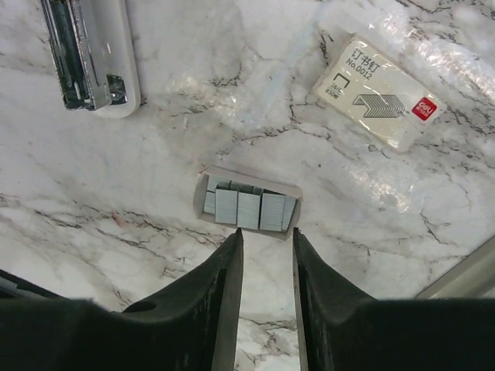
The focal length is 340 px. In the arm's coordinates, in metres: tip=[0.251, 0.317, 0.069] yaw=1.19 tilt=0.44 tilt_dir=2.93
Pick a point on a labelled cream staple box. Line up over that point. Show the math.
Labelled cream staple box: pixel (363, 84)
Going straight down, the gripper lands at: (277, 193)
Offset right in the picture ≈ 0.040 m
Offset up in the picture ≈ 0.060 m
Picture right, in the arm's axes = (cos(yaw), sin(yaw)) = (cos(1.19), sin(1.19)) = (0.372, 0.928)
Picture up, in the arm's axes = (-sin(yaw), cos(yaw)) = (-0.928, 0.372)
Move = offset right × picture right + offset up × picture up = 0.040 × (0.372, 0.928) + 0.060 × (-0.928, 0.372) = (-0.041, 0.059) m
Target = tip + move = (0.251, 0.317) + (-0.041, 0.059) = (0.210, 0.376) m
Length of the move = √((-0.041)² + 0.059²) = 0.072 m
Lined up already (within 0.02 m)? 0.072 ≥ 0.02, so no
